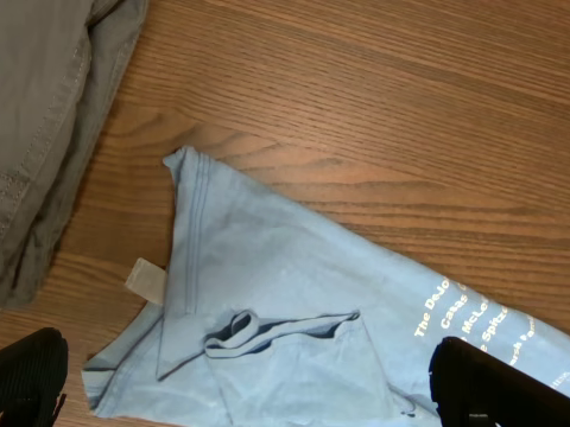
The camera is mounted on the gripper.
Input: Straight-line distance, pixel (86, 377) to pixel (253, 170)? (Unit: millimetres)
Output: ~214 millimetres
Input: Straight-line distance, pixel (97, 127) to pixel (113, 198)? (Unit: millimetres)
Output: ~68 millimetres
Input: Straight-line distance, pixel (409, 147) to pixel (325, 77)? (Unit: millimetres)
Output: ~91 millimetres
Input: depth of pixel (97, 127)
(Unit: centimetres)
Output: 23.8 centimetres.
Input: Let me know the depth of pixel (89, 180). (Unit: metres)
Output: The depth is 0.284 metres.
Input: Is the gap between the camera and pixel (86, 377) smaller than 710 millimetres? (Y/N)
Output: Y
